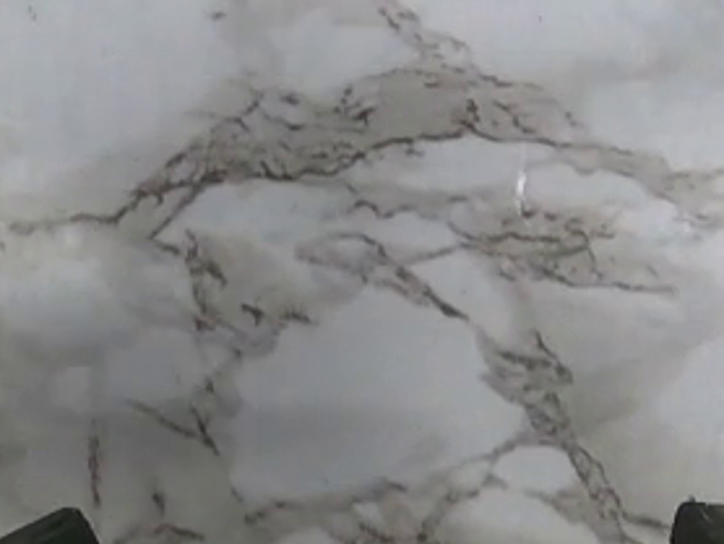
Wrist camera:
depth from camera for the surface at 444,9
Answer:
Depth: 196 millimetres.
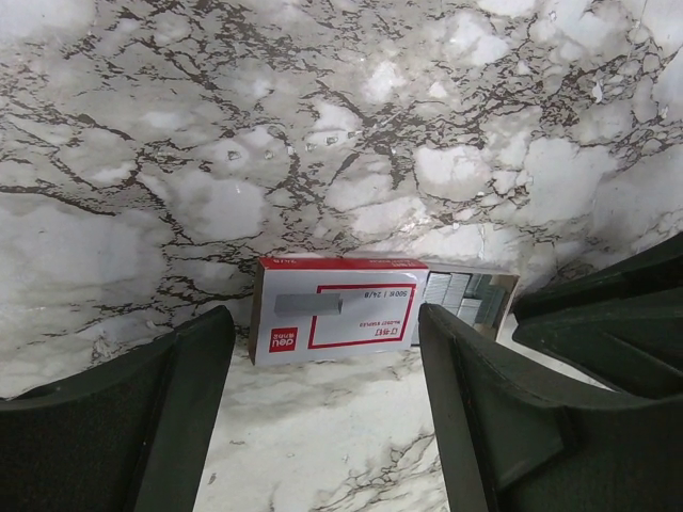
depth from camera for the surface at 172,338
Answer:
Depth: 107 millimetres.
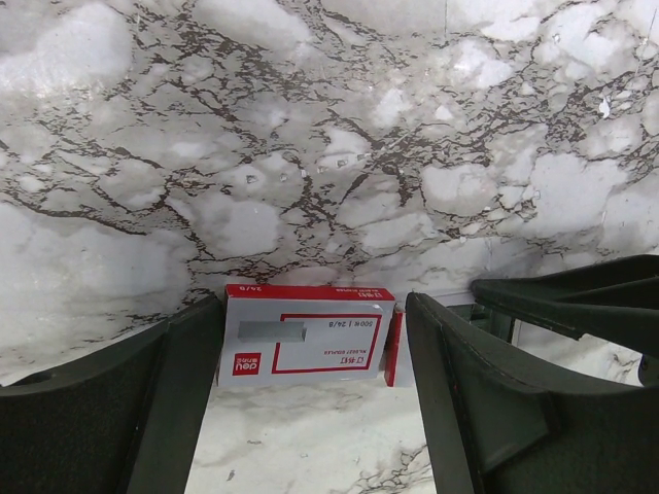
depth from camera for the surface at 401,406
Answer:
Depth: 206 millimetres.
